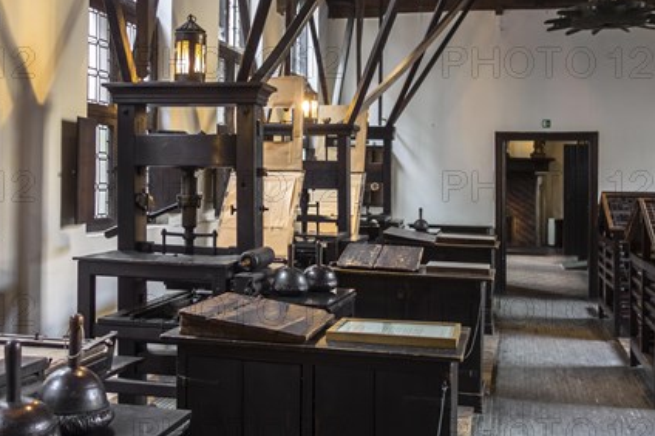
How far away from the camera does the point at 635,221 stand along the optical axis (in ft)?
20.0

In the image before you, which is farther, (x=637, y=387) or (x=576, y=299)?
(x=576, y=299)

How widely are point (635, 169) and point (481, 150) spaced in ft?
6.91

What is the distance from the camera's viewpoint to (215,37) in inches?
331

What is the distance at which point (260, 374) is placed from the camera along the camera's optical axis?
9.39 ft

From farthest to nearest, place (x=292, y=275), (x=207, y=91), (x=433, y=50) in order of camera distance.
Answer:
(x=433, y=50), (x=207, y=91), (x=292, y=275)

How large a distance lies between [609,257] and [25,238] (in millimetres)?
5321

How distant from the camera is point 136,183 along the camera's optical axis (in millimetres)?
4837

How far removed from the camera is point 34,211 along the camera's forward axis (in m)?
5.15

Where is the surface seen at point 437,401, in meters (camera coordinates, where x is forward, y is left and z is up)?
(2.75, -0.36, -0.61)

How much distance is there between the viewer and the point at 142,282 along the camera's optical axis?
481 centimetres

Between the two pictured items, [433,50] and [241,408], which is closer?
[241,408]

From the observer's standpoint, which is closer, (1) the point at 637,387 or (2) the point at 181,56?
(2) the point at 181,56

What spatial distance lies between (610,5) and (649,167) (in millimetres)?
5908

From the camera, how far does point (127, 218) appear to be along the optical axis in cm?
478

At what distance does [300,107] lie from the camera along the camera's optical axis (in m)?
6.91

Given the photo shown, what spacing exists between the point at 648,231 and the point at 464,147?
21.7 ft

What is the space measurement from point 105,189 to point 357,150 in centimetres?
365

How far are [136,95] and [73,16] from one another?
3.76 ft

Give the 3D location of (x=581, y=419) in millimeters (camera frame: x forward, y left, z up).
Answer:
(5024, -1519, -1208)

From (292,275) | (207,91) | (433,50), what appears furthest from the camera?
(433,50)

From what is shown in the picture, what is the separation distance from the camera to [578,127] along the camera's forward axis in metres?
11.7

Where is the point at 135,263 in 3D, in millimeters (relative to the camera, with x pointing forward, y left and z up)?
(4236, 996, -236)
